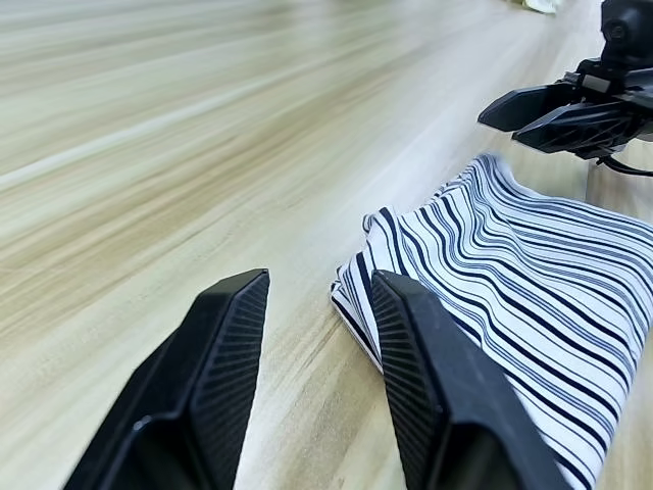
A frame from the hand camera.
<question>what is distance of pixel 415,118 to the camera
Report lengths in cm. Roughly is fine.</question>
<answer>38</answer>
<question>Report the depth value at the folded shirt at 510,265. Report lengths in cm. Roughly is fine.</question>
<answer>22</answer>
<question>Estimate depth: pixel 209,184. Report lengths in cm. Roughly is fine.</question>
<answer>25</answer>
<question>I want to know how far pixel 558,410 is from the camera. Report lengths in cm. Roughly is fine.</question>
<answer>15</answer>
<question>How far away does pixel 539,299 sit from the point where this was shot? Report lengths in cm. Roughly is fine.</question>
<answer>20</answer>
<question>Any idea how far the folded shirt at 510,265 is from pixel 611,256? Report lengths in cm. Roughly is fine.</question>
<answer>8</answer>
